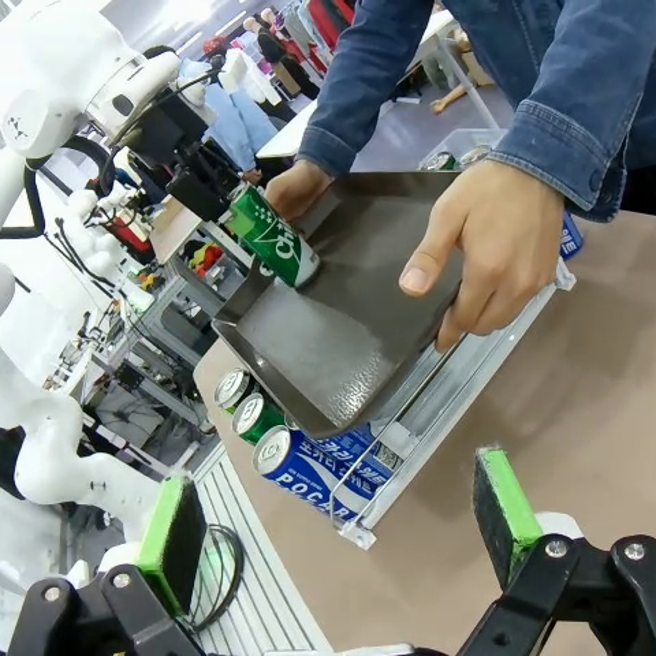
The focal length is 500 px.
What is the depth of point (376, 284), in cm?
51.3
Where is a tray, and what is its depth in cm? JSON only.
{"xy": [331, 345], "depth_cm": 49.7}
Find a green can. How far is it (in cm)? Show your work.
Position in the image: (279, 246)
Edge pixels: (254, 252), (284, 222)
Size in pixels = √((284 − 254)² + (252 − 222)²) = 42 px
True size ≈ 4.8 cm
Distance = focal length × true size ÷ size in pixels = 500 × 4.8 ÷ 42 = 57.1 cm
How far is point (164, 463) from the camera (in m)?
2.89
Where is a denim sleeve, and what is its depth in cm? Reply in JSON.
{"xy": [381, 40], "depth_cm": 61.0}
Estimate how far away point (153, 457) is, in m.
3.01
